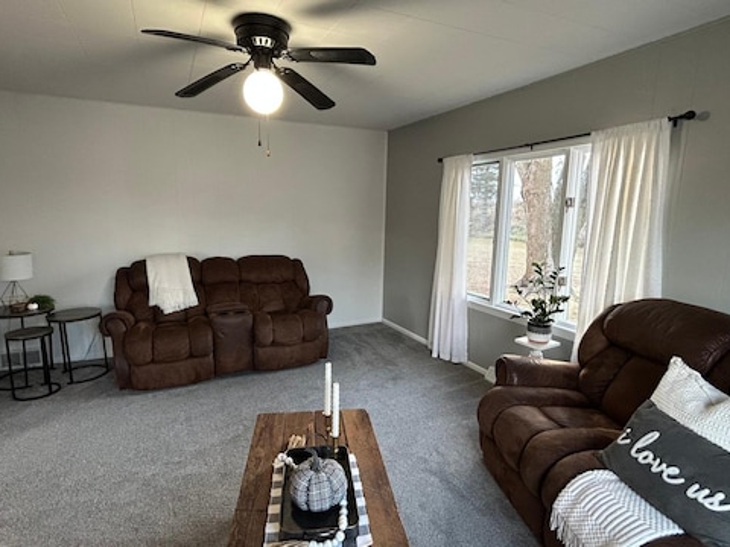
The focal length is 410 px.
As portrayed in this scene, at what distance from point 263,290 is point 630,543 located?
144 inches

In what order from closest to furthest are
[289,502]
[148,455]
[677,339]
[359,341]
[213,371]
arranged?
[289,502] < [677,339] < [148,455] < [213,371] < [359,341]

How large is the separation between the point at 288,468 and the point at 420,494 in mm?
957

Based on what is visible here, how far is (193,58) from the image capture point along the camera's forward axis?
267cm

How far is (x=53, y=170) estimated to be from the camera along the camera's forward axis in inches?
147

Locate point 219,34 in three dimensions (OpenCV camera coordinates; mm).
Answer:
(-820, -1349, 2275)

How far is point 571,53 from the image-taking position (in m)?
2.58

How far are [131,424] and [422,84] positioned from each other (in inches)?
130

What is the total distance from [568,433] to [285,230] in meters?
3.71

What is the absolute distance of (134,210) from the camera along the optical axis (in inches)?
161

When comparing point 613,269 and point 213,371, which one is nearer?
point 613,269

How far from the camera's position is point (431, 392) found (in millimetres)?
3431

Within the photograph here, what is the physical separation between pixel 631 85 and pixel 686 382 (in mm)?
1829

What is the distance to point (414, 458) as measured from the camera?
2.52 m

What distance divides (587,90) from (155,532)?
3.64 m

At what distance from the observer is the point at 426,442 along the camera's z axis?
2694mm

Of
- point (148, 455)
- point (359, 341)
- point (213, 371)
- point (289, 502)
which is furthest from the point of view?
point (359, 341)

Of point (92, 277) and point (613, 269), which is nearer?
point (613, 269)

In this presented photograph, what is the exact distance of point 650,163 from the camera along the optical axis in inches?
94.4

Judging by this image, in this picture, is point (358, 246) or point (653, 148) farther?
point (358, 246)

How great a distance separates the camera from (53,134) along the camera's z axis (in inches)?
145

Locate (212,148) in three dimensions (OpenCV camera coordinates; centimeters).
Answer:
(-164, -135, 433)

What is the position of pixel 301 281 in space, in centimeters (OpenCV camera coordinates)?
(-71, 9, 455)
